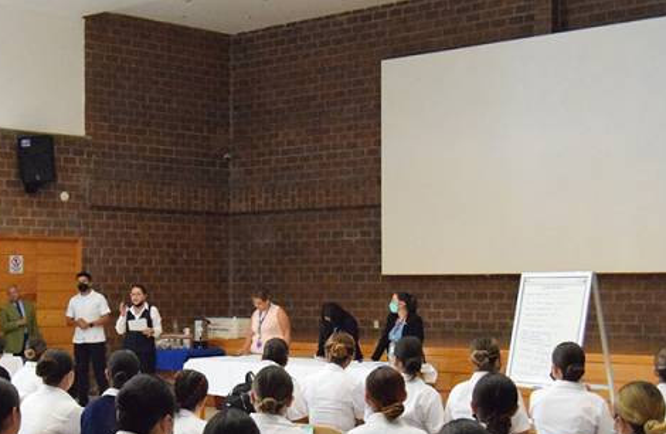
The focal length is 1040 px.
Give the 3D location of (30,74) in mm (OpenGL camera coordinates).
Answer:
(-3691, 1743, -12618)

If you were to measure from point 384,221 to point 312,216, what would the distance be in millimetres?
1446

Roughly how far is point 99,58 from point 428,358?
18.6 feet

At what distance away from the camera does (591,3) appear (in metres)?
12.1

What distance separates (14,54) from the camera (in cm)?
1245

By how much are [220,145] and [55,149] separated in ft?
9.16

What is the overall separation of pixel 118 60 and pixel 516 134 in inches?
206

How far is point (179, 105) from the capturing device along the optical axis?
1442cm

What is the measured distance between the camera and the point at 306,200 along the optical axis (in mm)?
14192

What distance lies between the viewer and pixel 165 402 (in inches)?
138

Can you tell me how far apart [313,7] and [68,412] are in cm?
924

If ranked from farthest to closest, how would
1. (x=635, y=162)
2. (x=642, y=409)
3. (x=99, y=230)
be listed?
1. (x=99, y=230)
2. (x=635, y=162)
3. (x=642, y=409)

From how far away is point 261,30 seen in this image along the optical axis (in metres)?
14.9

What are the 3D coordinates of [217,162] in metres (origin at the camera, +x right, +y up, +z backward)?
(-1.66, 0.79, -15.00)

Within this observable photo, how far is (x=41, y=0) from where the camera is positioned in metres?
12.2

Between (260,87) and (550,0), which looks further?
(260,87)

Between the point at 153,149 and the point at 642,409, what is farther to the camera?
the point at 153,149

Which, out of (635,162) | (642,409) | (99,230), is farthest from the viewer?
(99,230)

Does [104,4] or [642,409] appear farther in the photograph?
[104,4]

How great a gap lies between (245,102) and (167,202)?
195cm

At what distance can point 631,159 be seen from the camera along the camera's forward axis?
11.4m

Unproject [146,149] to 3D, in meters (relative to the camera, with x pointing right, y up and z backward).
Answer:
(-2.51, 0.91, -14.00)

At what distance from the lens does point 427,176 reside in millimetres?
12834
